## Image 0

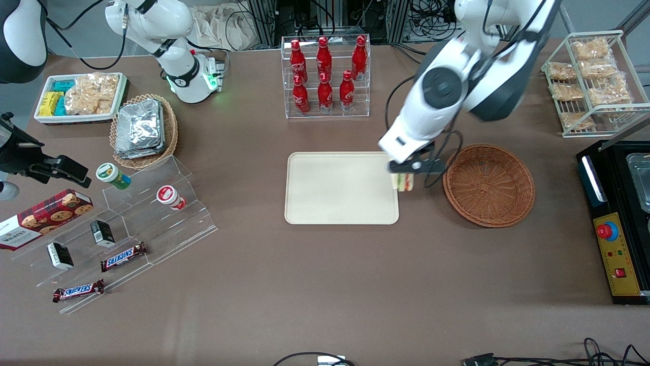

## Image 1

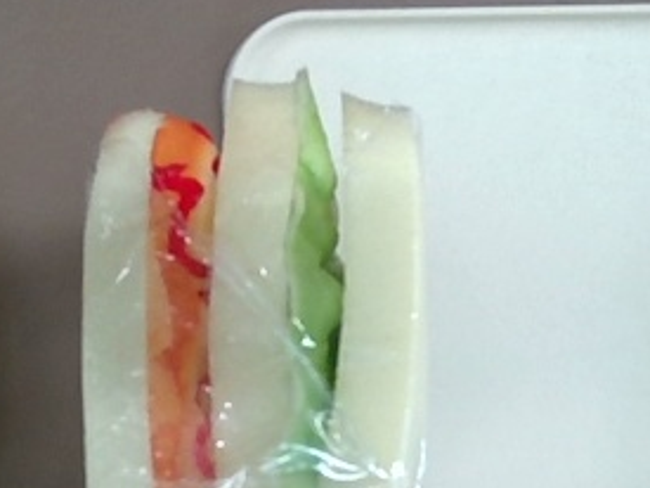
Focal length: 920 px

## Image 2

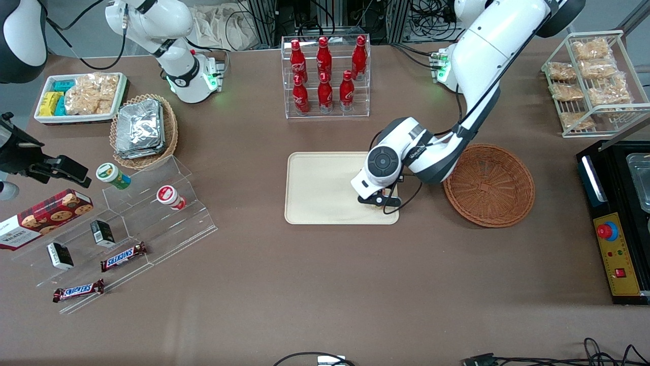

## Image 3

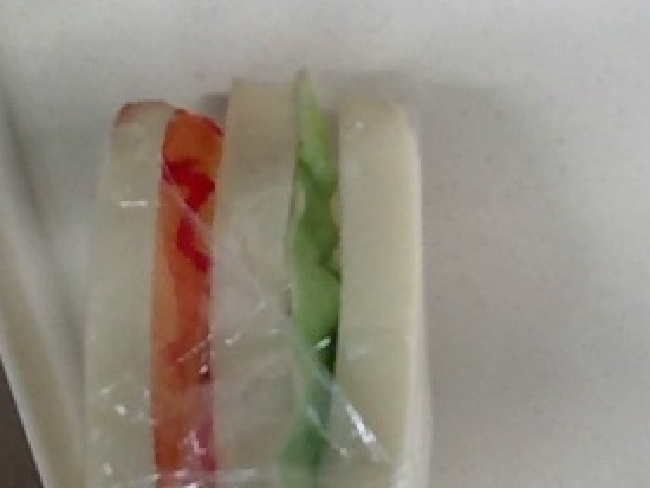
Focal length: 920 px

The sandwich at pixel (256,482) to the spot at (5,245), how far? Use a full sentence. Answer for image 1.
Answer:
The direct distance between the sandwich at pixel (256,482) and the spot at (5,245) works out to 31.6 centimeters.
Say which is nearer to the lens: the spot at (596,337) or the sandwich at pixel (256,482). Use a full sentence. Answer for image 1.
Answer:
Between the spot at (596,337) and the sandwich at pixel (256,482), the one closer to the camera is the sandwich at pixel (256,482).
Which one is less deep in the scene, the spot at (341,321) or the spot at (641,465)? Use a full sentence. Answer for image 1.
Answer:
When the spot at (341,321) and the spot at (641,465) are compared by distance to the camera, the closer is the spot at (341,321).
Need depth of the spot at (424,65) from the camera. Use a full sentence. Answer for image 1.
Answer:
Along the camera's viewing axis, the spot at (424,65) is 38.5 centimeters out.
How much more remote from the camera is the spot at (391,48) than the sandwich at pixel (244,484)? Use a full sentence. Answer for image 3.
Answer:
The range offset of the spot at (391,48) beyond the sandwich at pixel (244,484) is 4.9 centimeters.
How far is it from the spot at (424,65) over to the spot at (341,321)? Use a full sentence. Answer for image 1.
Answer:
The estimated distance from the spot at (341,321) to the spot at (424,65) is 26.5 centimeters.
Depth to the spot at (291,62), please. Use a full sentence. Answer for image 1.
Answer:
The photo places the spot at (291,62) at a depth of 38.5 centimeters.
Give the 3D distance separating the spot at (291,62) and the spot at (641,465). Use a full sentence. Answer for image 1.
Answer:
The distance separating the spot at (291,62) and the spot at (641,465) is roughly 23.8 centimeters.
